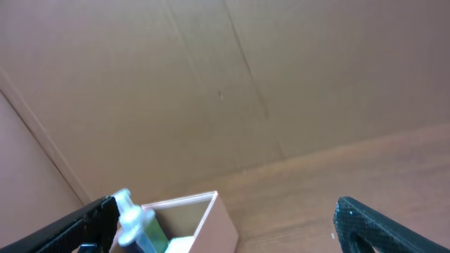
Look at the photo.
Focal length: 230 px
Approach-axis distance from fingertips to the bottle, please.
[1] 33 cm [2] 85 cm [3] 53 cm [4] 21 cm
4

What side-to-side motion aligns the claw with the bottle?
[1] left by 14 cm [2] right by 14 cm
1

